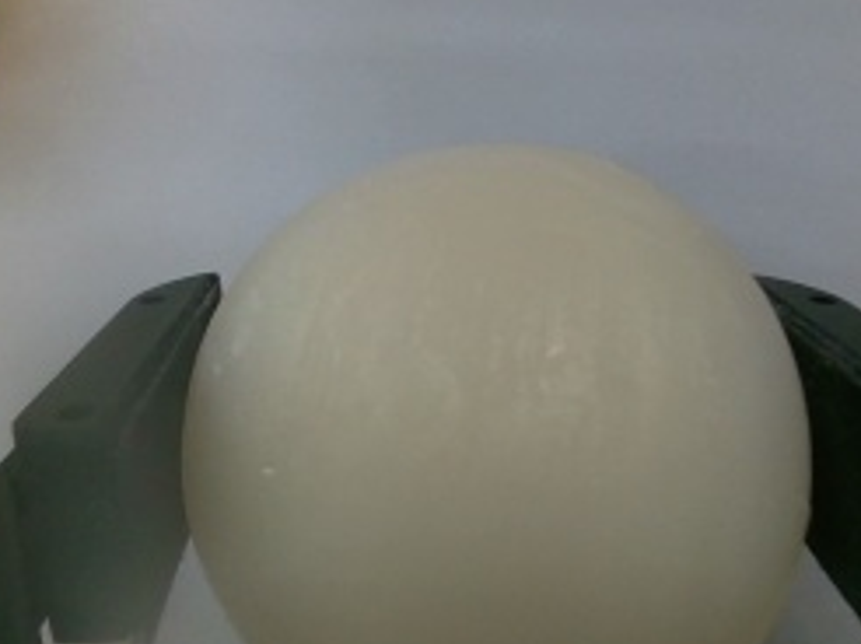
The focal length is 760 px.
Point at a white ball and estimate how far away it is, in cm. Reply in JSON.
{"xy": [498, 435], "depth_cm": 6.8}
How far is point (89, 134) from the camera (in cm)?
17.2
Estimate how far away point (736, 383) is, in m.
0.074
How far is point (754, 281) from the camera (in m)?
0.085
